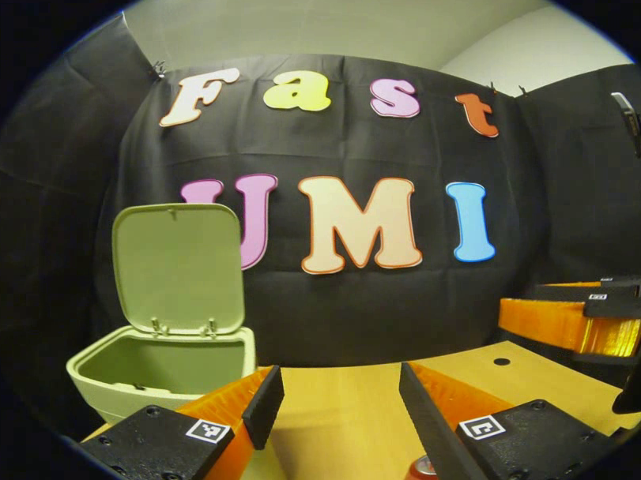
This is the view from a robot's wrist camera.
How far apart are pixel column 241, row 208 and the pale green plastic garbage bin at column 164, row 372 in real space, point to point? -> 51.8 cm
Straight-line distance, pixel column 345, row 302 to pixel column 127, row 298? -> 54.4 cm
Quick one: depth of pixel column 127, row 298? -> 27.8 cm
